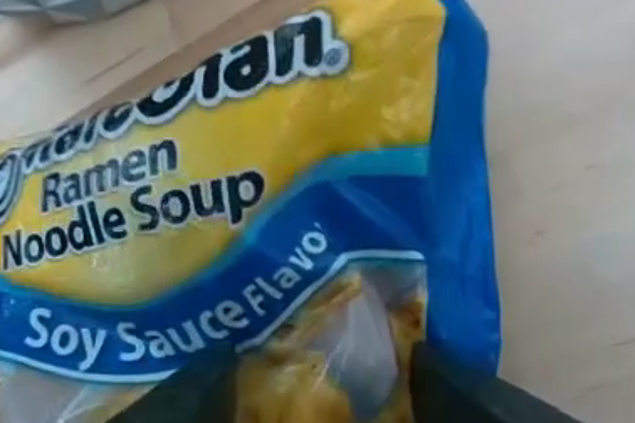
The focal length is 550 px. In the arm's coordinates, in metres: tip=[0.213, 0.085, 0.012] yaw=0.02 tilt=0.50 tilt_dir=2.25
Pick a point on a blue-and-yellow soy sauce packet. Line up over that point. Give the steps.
Blue-and-yellow soy sauce packet: at (239, 282)
Spot straight below the gripper: (325, 365)
Gap right in the image ≈ -0.012 m
Gap up in the image ≈ 0.016 m
Image right, in the arm's axes = (cos(yaw), sin(yaw)) = (cos(0.02), sin(0.02)) = (1.000, 0.020)
Image up, in the arm's axes = (-sin(yaw), cos(yaw)) = (-0.020, 1.000)
Move = gap right × image right + gap up × image up = -0.012 × (1.000, 0.020) + 0.016 × (-0.020, 1.000) = (-0.012, 0.016) m
Goal = tip + move = (0.213, 0.085) + (-0.012, 0.016) = (0.201, 0.101) m
Length of the move = √((-0.012)² + 0.016²) = 0.02000 m
Lined up before moving (within 0.02 m)? 0.02000 ≥ 0.02, so no
